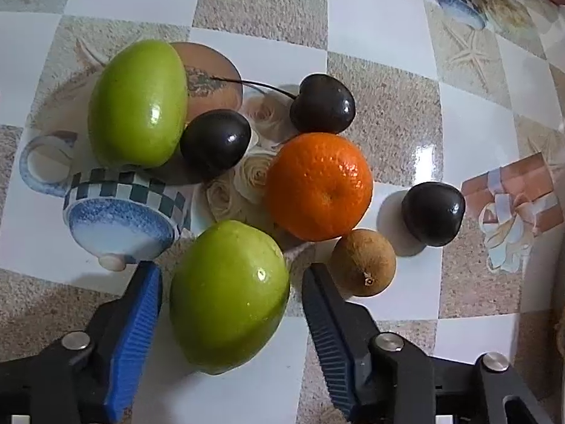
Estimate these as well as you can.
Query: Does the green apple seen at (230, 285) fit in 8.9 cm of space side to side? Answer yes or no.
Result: Yes.
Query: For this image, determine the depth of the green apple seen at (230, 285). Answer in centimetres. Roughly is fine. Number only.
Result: 11
